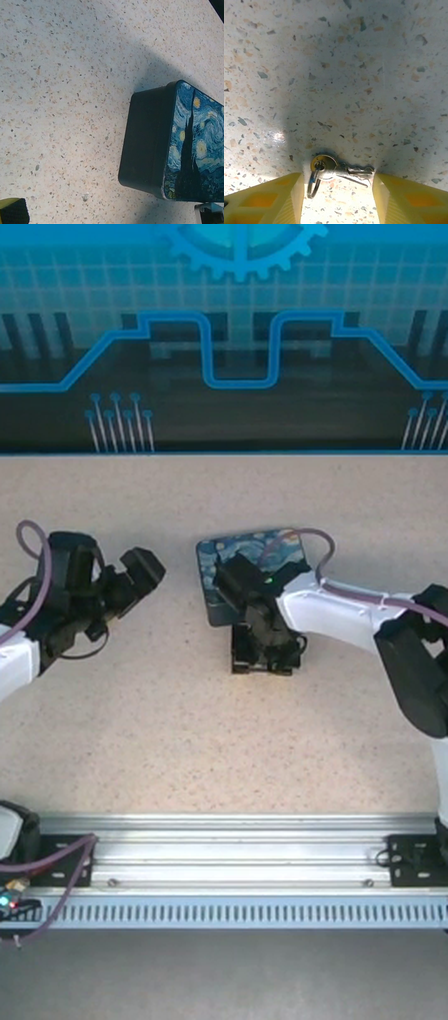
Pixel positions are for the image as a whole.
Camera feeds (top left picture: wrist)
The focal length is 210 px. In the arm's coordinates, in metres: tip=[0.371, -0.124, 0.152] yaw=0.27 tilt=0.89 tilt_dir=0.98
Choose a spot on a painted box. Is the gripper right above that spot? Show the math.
Painted box: at (183, 143)
Where the gripper would land: (28, 174)
Gap right in the image ~ 0.134 m
Gap up in the image ~ 0.030 m
Image right, in the arm's axes = (cos(yaw), sin(yaw)) = (cos(0.27), sin(0.27)) = (0.964, 0.267)
Image up, in the arm's axes = (-sin(yaw), cos(yaw)) = (-0.267, 0.964)
Move = gap right * image right + gap up * image up = 0.134 * (0.964, 0.267) + 0.030 * (-0.267, 0.964) = (0.121, 0.065) m
New position = tip + move = (0.371, -0.124) + (0.121, 0.065) = (0.492, -0.059) m
Length of the move = sqrt(0.121**2 + 0.065**2) = 0.137 m
Lined up (within 0.02 m)? 0.137 >= 0.02, so no
